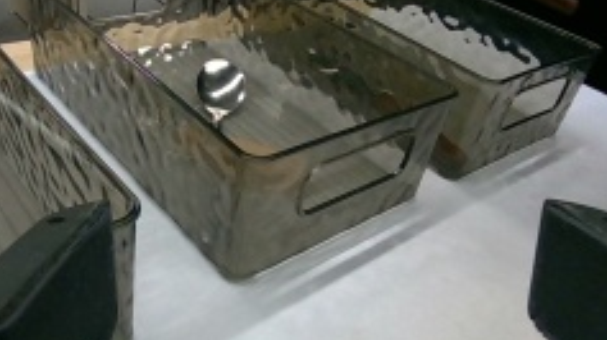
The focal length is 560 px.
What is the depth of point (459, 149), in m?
0.37
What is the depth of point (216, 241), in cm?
27.3
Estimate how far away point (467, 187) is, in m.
0.38
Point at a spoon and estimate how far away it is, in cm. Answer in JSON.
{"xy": [218, 83], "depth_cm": 39.4}
